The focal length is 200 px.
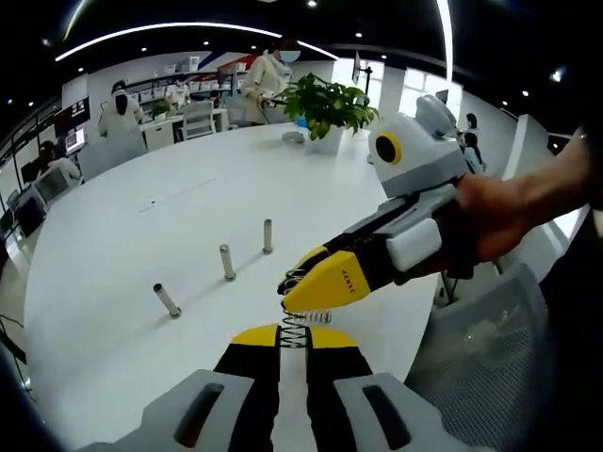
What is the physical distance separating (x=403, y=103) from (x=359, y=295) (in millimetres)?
5586

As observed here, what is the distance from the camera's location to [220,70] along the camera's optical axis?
2.62 metres

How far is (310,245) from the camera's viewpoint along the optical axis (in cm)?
33.4

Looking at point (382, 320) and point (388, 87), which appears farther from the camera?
point (388, 87)

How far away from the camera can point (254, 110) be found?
129.9cm

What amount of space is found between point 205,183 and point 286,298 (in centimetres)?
47.5

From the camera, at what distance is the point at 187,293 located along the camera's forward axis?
23.5cm

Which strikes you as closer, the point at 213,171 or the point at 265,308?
the point at 265,308

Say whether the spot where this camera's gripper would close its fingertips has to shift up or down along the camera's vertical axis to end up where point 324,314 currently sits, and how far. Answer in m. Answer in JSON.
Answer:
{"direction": "down", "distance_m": 0.043}

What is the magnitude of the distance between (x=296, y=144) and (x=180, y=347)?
877 mm

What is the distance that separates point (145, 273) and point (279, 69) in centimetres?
162.0

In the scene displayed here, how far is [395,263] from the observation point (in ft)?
0.33

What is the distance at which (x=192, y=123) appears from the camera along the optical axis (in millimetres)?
2254

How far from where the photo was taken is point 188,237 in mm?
318

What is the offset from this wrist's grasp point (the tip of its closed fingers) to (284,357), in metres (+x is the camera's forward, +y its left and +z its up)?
(0.073, 0.017, -0.077)

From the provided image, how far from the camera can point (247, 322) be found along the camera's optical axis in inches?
8.55

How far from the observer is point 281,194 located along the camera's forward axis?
0.46m

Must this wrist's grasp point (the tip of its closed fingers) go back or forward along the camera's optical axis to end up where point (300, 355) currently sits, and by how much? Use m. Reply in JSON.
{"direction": "forward", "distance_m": 0.076}

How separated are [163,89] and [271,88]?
14.227ft

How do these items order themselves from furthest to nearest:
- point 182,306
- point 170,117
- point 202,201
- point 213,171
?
point 170,117 → point 213,171 → point 202,201 → point 182,306

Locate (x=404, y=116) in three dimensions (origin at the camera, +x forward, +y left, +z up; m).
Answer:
(0.116, -0.083, 0.090)

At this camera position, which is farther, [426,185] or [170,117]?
[170,117]

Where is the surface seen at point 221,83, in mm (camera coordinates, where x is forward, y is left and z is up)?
(2942, 1485, 3018)

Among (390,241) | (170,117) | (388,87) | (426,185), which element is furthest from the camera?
(388,87)

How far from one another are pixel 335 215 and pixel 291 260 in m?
0.16

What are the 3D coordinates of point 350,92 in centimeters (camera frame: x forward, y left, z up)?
(56.5, -19.3, 50.7)

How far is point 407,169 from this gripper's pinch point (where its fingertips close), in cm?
13.5
